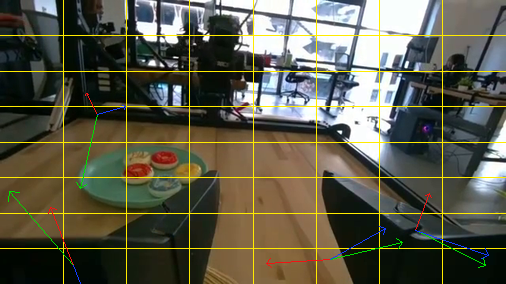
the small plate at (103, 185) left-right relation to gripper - left
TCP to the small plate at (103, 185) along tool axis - 25.2 centimeters
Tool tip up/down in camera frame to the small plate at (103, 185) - down
